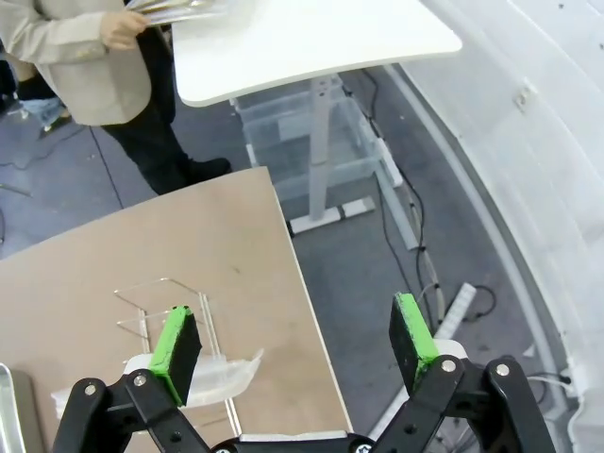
1. I want to know how far the point at (x=121, y=161) is from the camera. Answer in centimetres. Tell me briefly.
161.1 centimeters, roughly.
2. Find the distance between the point at (x=203, y=211) and the point at (x=303, y=218). Answer in centimetres. Tell me briefly.
Somewhere around 87.2 centimeters.
3. The point at (x=276, y=368) — depth, in centimetres? Answer in a sentence.
Its depth is about 37.8 centimeters.
4. Does the camera see the point at (x=300, y=176) from a shorter distance than the point at (x=203, y=211)? Yes or no?
no
5. how far away is the point at (x=528, y=104) from the camera in this shot
Answer in centimetres. Tell me briefly.
Maybe 90.5 centimeters.
6. Need depth of the point at (x=303, y=218) from the camera. Answer in centimetres. Tell me briefly.
Somewhere near 133.7 centimeters.
7. Give the depth of the point at (x=299, y=47) relative to the camera. Answer in centimetres. Tell me briefly.
Approximately 65.4 centimeters.
